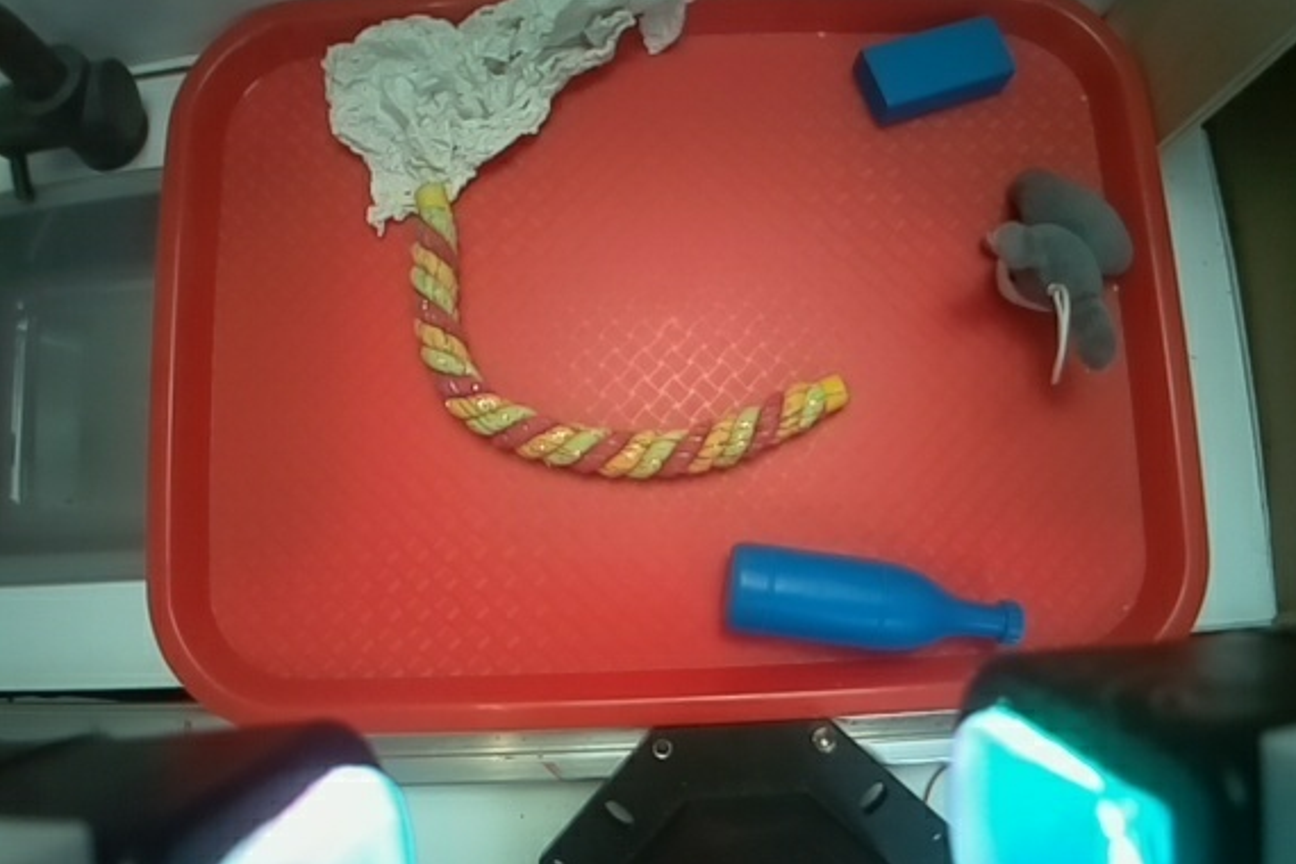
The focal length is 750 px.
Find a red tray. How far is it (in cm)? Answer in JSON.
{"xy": [678, 671], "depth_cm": 28.9}
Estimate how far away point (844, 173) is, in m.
0.318
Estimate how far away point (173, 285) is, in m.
0.288
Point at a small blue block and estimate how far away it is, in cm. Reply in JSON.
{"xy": [931, 67], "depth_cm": 31.3}
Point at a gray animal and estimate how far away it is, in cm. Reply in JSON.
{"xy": [1069, 255], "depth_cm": 29.0}
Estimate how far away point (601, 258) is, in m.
0.309
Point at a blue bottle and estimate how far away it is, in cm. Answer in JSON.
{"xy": [862, 603], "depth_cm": 27.0}
